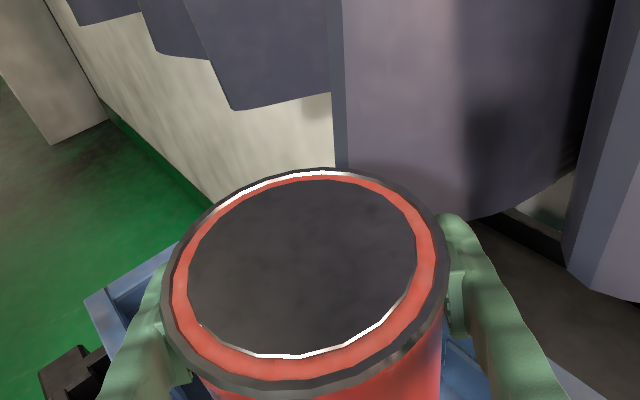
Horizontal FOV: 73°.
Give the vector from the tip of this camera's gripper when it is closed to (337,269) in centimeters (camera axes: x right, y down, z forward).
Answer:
(0.8, -0.9, -4.4)

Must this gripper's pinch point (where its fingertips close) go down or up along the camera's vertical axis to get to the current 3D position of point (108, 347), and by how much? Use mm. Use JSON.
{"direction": "down", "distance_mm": 71}

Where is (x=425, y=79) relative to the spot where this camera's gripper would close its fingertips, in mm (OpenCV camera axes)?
(56, -92, 47)

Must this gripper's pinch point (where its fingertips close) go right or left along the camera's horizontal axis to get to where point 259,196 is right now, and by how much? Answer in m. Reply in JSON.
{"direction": "left", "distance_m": 0.020}

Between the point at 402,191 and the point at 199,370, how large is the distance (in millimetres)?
87

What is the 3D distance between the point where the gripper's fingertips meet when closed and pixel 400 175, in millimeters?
107

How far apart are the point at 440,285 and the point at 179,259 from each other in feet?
0.279

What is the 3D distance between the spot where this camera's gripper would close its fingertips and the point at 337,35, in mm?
117

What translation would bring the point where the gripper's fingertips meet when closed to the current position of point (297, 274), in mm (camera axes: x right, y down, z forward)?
(-4, -8, -43)

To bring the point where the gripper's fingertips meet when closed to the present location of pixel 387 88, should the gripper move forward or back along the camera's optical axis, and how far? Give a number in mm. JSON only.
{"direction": "forward", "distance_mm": 47}

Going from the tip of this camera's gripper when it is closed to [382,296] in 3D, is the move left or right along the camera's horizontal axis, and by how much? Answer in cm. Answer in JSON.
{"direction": "right", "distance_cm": 2.0}

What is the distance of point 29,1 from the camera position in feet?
7.298

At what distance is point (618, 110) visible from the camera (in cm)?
16.3

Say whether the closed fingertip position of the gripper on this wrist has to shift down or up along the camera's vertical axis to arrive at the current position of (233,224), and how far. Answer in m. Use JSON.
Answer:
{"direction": "up", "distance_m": 0.022}

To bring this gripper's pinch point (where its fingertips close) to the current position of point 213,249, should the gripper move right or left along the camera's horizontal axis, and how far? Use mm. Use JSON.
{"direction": "left", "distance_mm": 33}

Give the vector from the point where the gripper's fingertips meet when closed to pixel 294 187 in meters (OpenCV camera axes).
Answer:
(-0.007, -0.035, -0.011)

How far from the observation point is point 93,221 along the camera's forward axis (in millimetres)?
2013

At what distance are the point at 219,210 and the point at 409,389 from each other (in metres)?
0.090

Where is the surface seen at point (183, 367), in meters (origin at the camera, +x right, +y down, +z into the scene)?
(-0.045, 0.055, 0.142)

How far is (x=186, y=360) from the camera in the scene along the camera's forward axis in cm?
11.6
